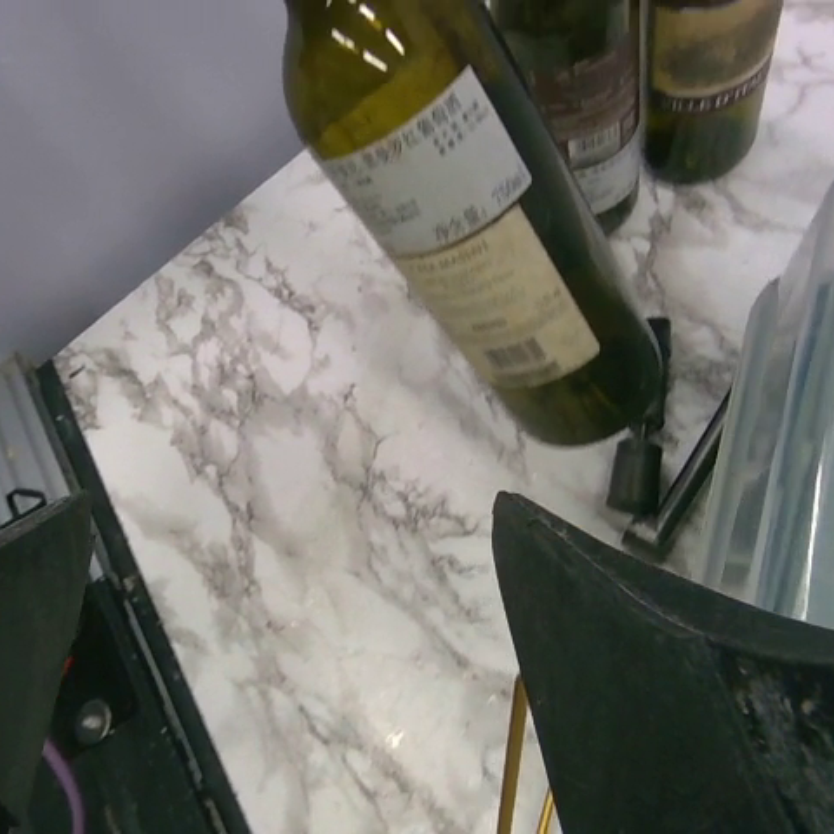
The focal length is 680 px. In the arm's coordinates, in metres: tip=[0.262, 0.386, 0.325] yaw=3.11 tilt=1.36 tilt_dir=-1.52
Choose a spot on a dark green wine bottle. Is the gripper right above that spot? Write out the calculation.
Dark green wine bottle: at (575, 47)
Going straight down, the gripper lands at: (507, 674)
Error right in the image ≈ 0.101 m
Error up in the image ≈ 0.277 m
Image right, in the arm's axes = (cos(yaw), sin(yaw)) = (cos(3.11), sin(3.11)) = (-1.000, 0.032)
Image up, in the arm's axes = (-sin(yaw), cos(yaw)) = (-0.032, -1.000)
Move = error right × image right + error up × image up = 0.101 × (-1.000, 0.032) + 0.277 × (-0.032, -1.000) = (-0.110, -0.274) m
Target = tip + move = (0.262, 0.386) + (-0.110, -0.274) = (0.152, 0.112) m
Distance to move = √((-0.110)² + (-0.274)²) = 0.295 m
Lined up (within 0.02 m)? 0.295 ≥ 0.02, so no
